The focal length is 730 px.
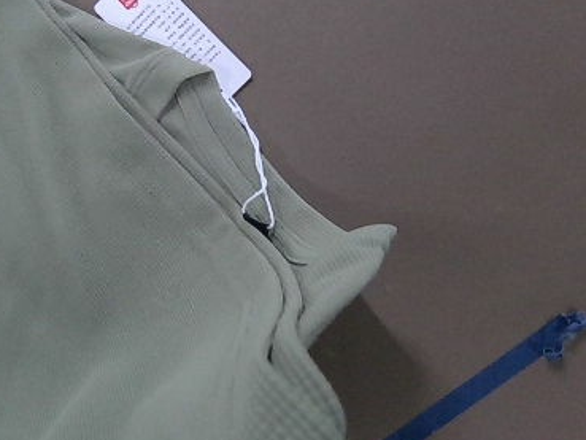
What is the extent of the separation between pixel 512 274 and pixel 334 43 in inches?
5.76

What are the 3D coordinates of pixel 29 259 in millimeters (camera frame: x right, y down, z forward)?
(-147, 23, 400)

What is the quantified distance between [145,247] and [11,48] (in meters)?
0.148

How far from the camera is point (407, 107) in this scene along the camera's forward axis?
1.253ft

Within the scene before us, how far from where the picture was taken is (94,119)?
0.403m

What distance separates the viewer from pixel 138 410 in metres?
0.366

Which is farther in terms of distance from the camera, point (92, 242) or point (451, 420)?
point (92, 242)

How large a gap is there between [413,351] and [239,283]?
91 millimetres

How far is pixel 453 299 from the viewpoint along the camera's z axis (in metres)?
0.368

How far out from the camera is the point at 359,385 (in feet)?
1.215

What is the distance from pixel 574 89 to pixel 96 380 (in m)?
0.281

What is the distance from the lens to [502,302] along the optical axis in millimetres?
365

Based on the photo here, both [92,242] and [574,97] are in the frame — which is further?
[92,242]

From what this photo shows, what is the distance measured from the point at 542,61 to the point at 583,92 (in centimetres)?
2.5

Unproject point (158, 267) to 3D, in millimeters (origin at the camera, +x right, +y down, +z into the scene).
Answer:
(-72, 25, 388)

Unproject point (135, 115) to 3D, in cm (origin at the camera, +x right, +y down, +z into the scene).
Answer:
(-8.7, -5.8, 39.7)

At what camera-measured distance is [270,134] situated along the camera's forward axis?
392 millimetres

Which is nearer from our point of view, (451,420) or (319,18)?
(451,420)

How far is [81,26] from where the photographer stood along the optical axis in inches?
16.21

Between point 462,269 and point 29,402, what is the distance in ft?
0.766

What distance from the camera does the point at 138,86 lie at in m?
0.398
